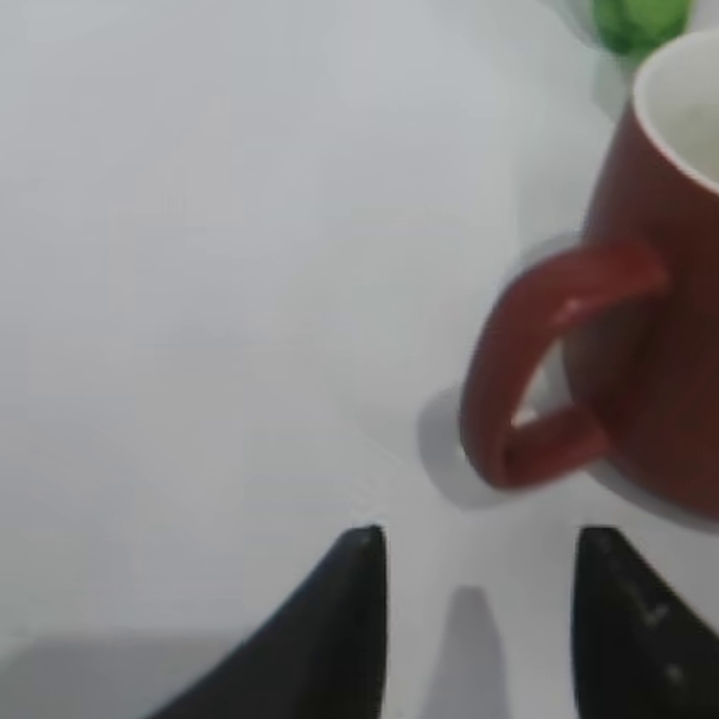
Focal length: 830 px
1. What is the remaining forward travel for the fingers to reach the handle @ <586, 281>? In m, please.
0.045 m.
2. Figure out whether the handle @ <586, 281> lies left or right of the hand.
Right.
